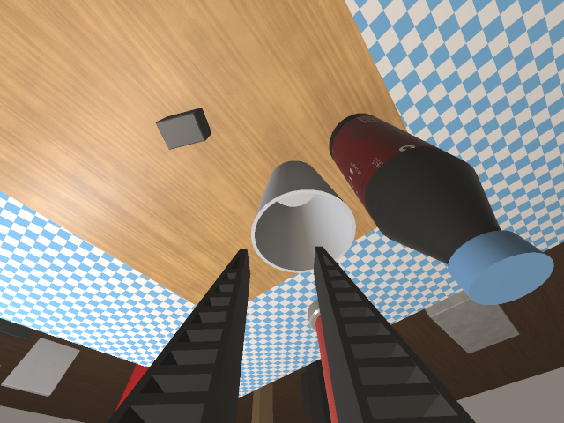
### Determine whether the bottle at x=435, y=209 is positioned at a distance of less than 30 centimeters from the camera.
Yes

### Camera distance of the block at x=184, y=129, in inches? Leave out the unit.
8.1

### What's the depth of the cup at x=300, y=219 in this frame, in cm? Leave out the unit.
26.6

